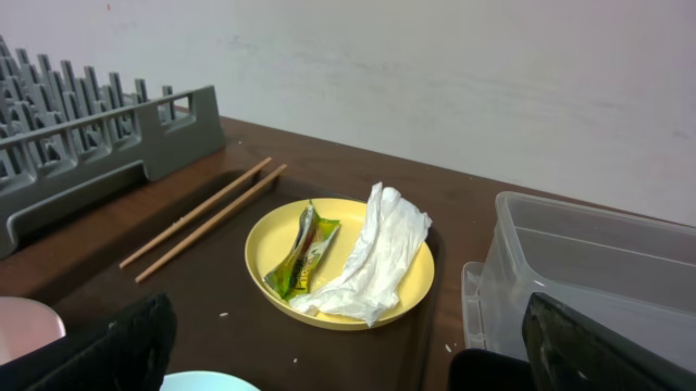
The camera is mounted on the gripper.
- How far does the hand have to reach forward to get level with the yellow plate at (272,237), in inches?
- 9.9in
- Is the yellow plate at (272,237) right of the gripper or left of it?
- left
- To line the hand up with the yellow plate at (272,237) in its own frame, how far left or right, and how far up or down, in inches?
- 3.1in to the left, then 5.0in down
